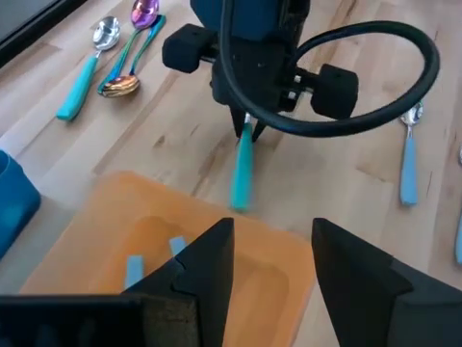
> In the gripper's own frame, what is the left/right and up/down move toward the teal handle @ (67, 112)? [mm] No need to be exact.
Left 225mm; up 1mm
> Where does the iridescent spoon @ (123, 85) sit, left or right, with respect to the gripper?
Left
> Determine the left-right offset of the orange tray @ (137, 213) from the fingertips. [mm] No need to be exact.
Left 121mm
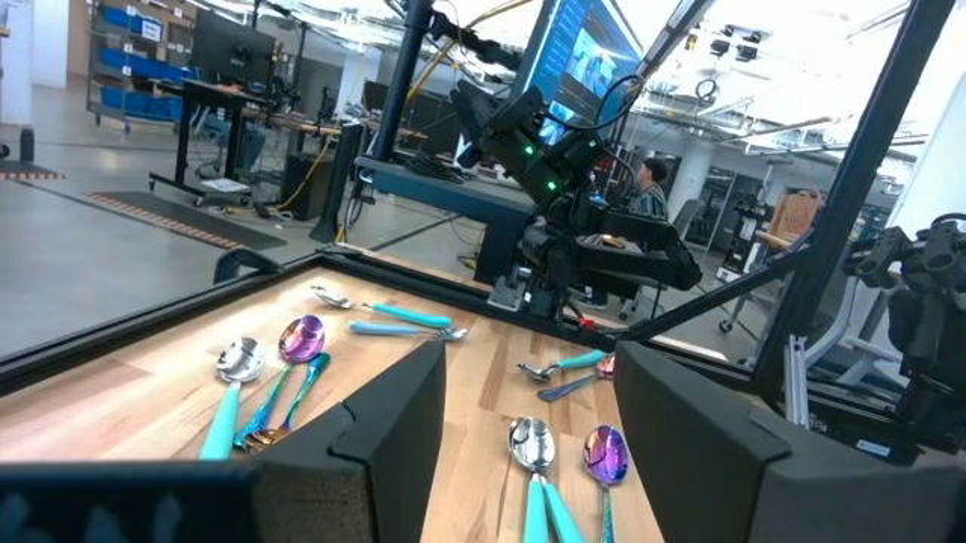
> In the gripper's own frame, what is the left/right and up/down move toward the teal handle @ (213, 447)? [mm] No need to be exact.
Left 201mm; down 172mm
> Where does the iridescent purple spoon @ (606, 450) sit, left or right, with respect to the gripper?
Right
